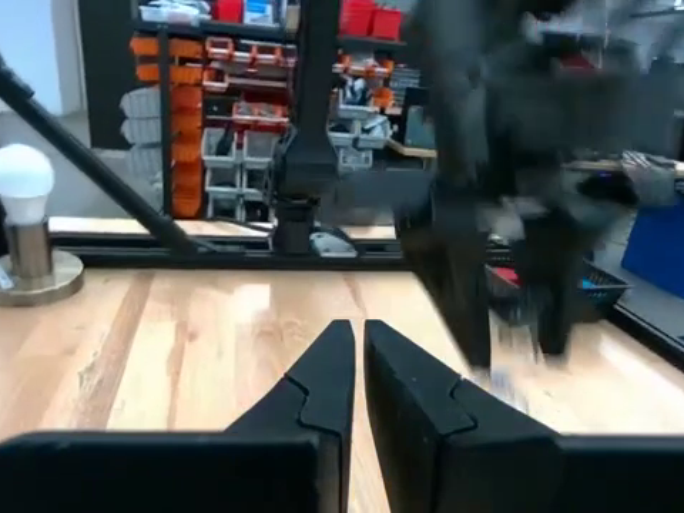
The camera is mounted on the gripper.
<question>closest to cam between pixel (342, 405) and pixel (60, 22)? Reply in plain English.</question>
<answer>The nearer one is pixel (342, 405).</answer>
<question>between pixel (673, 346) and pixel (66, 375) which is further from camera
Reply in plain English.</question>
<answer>It would be pixel (673, 346).</answer>
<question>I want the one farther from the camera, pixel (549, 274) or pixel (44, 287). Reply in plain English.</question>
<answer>Pixel (44, 287).</answer>
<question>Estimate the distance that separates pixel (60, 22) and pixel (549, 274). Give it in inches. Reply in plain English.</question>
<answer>Roughly 187.8in.</answer>
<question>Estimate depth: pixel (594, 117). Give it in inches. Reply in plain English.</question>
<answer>Close to 7.6in.</answer>
